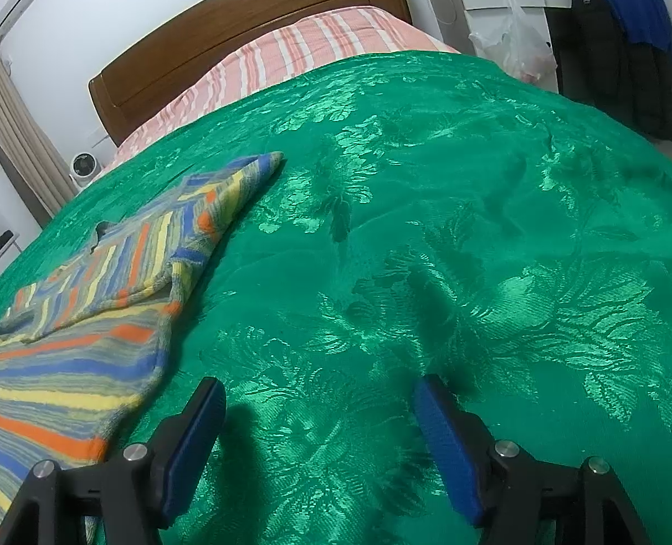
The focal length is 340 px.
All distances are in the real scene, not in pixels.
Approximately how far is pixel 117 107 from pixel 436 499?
2.312 meters

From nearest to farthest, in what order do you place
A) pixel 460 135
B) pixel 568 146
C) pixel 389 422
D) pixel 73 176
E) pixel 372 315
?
pixel 389 422, pixel 372 315, pixel 568 146, pixel 460 135, pixel 73 176

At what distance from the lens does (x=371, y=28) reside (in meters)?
1.121

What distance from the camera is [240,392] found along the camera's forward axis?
0.415ft

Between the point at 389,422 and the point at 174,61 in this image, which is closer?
the point at 389,422

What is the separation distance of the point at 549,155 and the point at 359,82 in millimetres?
371

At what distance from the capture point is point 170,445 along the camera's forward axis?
0.232 feet

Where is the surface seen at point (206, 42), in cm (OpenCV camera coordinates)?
(-65.8, -123.6, 141.0)

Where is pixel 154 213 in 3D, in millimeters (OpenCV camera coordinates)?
(-205, -70, 346)

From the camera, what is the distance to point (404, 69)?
458 millimetres

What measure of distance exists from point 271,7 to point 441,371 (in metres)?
1.867

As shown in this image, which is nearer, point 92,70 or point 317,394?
point 317,394

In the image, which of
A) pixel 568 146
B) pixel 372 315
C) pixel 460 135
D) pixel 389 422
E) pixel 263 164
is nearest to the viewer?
pixel 389 422

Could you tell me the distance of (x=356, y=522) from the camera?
0.260ft

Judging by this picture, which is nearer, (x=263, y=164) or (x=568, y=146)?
(x=568, y=146)

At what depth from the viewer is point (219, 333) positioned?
6.16 inches

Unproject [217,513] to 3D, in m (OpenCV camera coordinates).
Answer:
(-0.039, 0.082, 0.089)

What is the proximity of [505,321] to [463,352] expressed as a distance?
1.9 cm

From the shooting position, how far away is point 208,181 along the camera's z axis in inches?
13.44

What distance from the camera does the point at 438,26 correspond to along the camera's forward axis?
1.437 m

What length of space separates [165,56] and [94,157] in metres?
0.933

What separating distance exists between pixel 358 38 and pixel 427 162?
4.109 ft

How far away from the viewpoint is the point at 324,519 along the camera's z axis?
8.2cm
